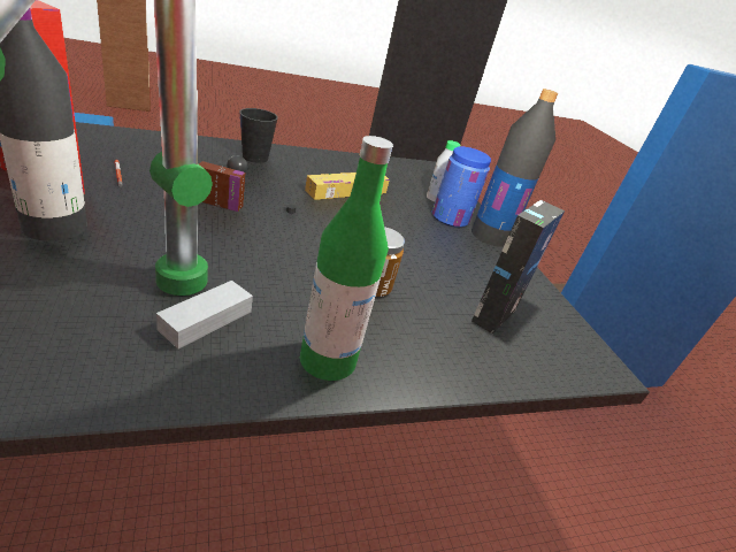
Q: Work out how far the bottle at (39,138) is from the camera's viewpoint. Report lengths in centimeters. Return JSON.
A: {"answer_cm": 62.9}
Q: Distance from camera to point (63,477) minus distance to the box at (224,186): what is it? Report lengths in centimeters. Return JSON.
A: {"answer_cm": 32.4}
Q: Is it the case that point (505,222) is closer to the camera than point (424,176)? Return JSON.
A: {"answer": true}
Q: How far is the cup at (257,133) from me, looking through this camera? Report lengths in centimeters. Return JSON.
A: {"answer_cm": 105.0}
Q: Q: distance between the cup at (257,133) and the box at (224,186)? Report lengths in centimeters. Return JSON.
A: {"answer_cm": 23.2}
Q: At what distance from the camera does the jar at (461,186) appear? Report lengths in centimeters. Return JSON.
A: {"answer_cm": 98.4}
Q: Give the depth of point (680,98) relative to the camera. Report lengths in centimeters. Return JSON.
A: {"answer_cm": 120.3}
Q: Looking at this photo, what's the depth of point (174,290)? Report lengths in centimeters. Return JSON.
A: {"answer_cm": 66.4}
